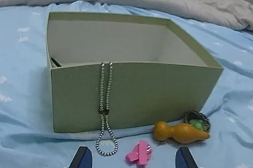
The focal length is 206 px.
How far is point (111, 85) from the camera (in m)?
0.237
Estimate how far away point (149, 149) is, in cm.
26.0
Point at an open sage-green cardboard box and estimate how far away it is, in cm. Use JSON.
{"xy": [138, 97], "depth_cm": 26.6}
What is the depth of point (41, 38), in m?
0.446
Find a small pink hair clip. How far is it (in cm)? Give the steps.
Pixel: (139, 154)
Endpoints: (132, 164), (150, 145)
Apparent size = √((150 - 132)² + (164 - 145)²) = 26 px
Real size ≈ 3.4 cm
Depth = focal length × real size / apparent size = 206 × 3.4 / 26 = 26.9 cm
